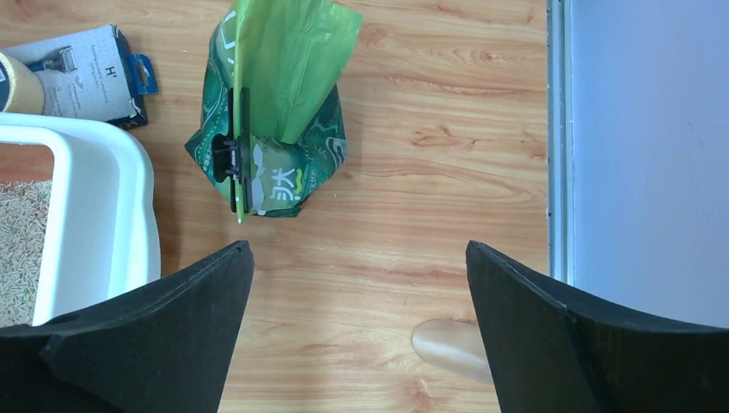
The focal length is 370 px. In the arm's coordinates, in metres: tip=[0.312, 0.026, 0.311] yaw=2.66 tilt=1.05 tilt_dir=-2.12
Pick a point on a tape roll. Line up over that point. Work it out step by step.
Tape roll: at (21, 88)
Spot straight below the gripper: (330, 261)
Offset right in the image ~ -0.314 m
Offset up in the image ~ 0.173 m
Image right, in the arm's axes = (cos(yaw), sin(yaw)) = (cos(2.66), sin(2.66)) = (-0.886, 0.463)
Image up, in the arm's axes = (-sin(yaw), cos(yaw)) = (-0.463, -0.886)
Move = offset right * image right + offset up * image up = -0.314 * (-0.886, 0.463) + 0.173 * (-0.463, -0.886) = (0.198, -0.299) m
Target = tip + move = (0.312, 0.026) + (0.198, -0.299) = (0.510, -0.273) m
Distance to move = sqrt(0.198**2 + (-0.299)**2) = 0.359 m
Lined up before the move (within 0.02 m)? 0.359 >= 0.02, so no
